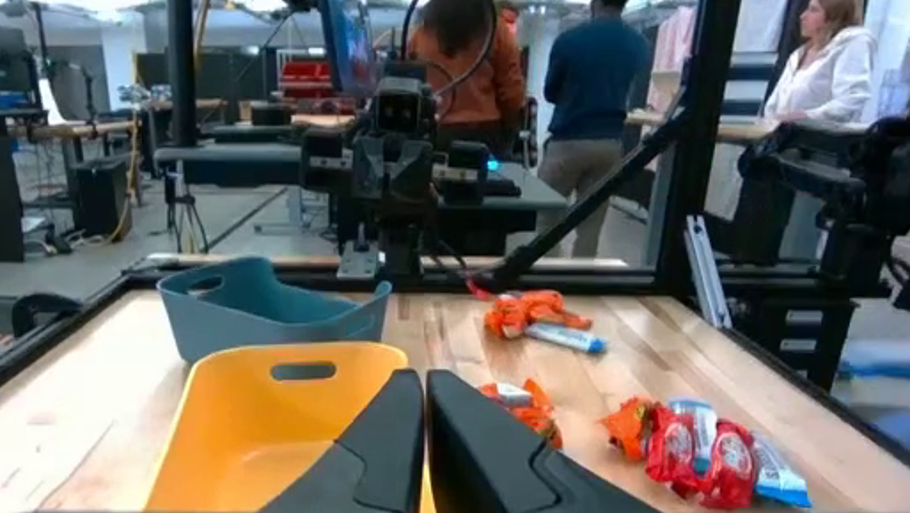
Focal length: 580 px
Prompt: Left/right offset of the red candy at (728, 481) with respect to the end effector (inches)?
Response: 8.4 inches right or so.

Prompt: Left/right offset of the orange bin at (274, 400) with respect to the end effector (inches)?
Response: 3.2 inches left or so.

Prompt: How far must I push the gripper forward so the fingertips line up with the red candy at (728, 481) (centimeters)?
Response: Roughly 20.3 centimeters.

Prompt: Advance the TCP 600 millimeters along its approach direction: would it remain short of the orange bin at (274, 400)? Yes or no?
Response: no

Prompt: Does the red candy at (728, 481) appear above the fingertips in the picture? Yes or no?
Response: No.

